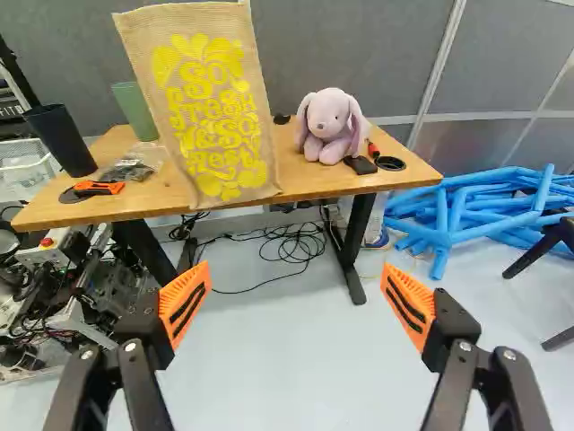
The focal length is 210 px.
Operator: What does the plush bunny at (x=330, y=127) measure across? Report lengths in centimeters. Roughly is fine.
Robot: Maybe 19cm.
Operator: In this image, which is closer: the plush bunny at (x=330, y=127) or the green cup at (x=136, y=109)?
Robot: The plush bunny.
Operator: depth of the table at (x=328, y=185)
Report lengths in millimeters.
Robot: It's roughly 554mm from the lens.
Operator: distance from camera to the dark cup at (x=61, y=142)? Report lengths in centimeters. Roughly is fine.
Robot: 51cm.
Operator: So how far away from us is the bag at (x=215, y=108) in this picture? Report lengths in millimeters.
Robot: Somewhere near 383mm.
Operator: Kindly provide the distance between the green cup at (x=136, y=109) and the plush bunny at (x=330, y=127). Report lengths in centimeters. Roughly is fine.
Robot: Around 63cm.
